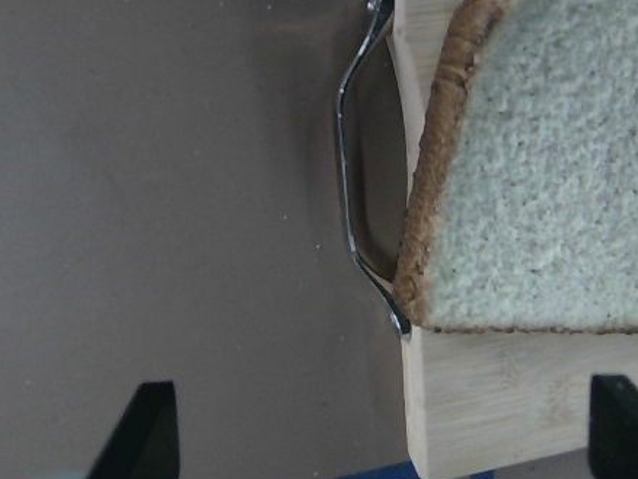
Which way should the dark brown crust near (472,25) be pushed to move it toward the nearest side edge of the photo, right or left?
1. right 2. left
1
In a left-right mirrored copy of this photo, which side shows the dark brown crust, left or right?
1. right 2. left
2
